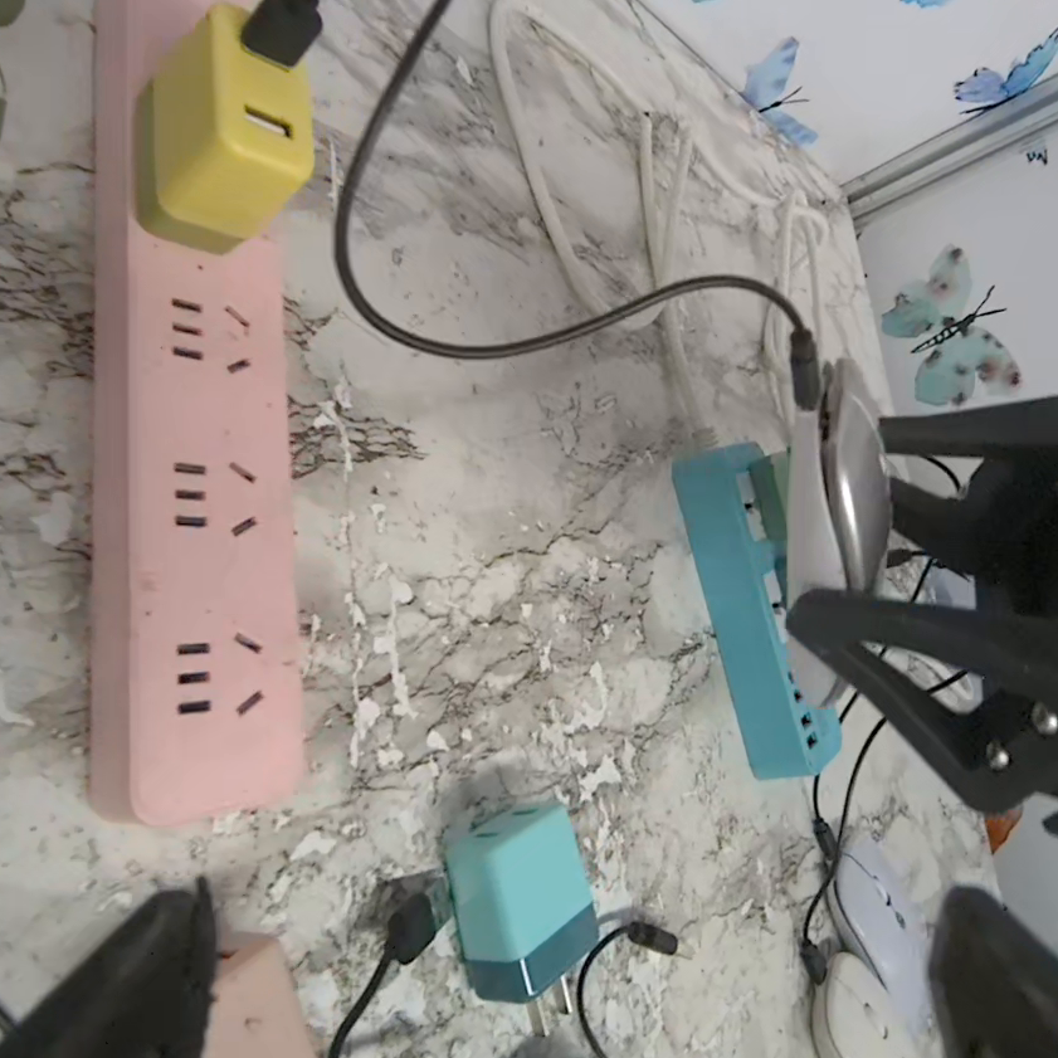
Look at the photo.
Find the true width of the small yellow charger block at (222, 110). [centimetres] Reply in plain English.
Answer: Width-wise, the small yellow charger block at (222, 110) comes in at 5.2 cm.
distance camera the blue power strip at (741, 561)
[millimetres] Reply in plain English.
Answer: The depth of the blue power strip at (741, 561) is 425 mm.
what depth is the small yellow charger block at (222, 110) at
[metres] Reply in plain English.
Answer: The range from the camera to the small yellow charger block at (222, 110) is 0.194 m.
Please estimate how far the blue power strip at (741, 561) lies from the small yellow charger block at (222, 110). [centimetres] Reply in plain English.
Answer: In the real scene, the blue power strip at (741, 561) and the small yellow charger block at (222, 110) are separated by 31.4 cm, point to point.
